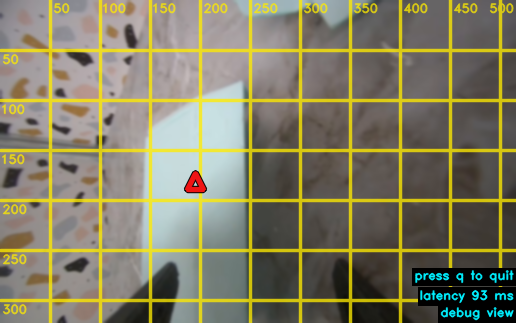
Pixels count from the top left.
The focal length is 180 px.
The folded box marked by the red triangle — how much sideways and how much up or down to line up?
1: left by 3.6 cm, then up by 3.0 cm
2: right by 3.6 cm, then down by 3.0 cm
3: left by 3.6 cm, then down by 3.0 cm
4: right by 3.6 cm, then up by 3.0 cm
1

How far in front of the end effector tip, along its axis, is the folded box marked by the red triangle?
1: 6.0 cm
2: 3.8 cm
2

